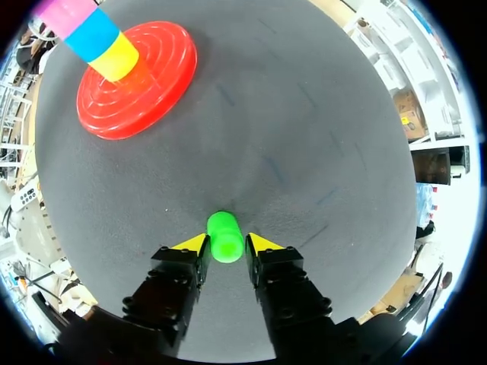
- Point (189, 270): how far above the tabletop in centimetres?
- 8.5 centimetres
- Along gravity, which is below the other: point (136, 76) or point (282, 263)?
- point (136, 76)
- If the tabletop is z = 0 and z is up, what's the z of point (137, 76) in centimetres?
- 2.4 centimetres
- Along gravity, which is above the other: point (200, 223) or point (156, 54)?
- point (156, 54)
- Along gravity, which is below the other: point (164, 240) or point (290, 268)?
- point (164, 240)
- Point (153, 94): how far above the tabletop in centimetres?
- 2.2 centimetres
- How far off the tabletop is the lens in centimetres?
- 15.3 centimetres
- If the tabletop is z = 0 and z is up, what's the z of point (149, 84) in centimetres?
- 2.3 centimetres
